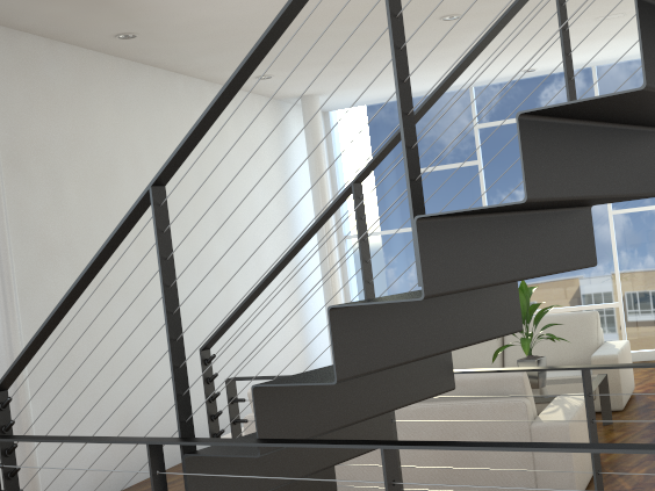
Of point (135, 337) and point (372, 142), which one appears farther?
point (372, 142)

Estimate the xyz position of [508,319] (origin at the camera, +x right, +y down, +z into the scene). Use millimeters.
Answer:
(507, 209, 2891)

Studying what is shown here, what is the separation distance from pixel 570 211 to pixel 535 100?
605 cm

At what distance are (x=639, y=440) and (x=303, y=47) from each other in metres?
3.00

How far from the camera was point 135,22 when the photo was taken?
5231mm

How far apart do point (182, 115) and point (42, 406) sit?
94.3 inches

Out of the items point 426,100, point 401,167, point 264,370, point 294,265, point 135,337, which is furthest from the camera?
point 401,167

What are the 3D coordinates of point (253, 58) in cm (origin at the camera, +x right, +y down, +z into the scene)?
(-17, -42, 233)

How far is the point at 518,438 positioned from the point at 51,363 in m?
2.31

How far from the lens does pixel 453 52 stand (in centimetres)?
707

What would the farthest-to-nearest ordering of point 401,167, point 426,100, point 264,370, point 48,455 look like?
1. point 401,167
2. point 264,370
3. point 48,455
4. point 426,100

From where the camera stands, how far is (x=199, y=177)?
6753 mm

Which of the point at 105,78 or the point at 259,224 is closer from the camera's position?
the point at 105,78

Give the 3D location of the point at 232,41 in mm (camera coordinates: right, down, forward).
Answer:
(-541, -1167, 5913)

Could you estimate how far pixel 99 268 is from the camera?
2708 millimetres

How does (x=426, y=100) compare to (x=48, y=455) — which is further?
(x=48, y=455)

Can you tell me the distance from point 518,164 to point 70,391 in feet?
15.5

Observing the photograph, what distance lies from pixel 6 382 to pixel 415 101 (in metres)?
6.42

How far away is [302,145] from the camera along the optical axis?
857 centimetres

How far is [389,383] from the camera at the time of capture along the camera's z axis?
9.25 ft

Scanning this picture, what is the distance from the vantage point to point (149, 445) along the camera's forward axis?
2.50m

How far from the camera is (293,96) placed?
812 cm

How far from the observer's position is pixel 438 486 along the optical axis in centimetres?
428
